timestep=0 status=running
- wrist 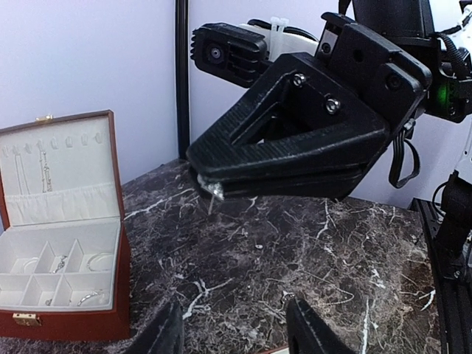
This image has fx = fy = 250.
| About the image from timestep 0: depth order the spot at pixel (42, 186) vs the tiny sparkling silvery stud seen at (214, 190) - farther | spot at pixel (42, 186) |
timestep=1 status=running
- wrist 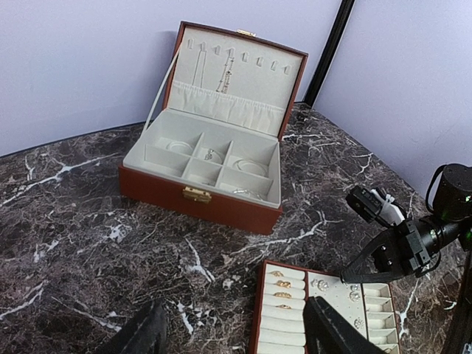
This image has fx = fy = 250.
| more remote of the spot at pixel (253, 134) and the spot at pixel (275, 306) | spot at pixel (253, 134) |
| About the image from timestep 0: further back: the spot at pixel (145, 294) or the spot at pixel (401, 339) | spot at pixel (145, 294) |
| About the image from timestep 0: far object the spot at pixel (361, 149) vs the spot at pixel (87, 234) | spot at pixel (87, 234) |
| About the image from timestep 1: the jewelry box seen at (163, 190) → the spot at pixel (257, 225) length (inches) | 5.6 |
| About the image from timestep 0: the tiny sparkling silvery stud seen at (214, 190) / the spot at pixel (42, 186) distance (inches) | 15.3 |
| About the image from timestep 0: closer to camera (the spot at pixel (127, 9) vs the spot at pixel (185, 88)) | spot at pixel (127, 9) |
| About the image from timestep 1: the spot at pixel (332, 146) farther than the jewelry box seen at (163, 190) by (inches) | 11.7 |
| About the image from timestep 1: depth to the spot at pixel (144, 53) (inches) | 17.1 |
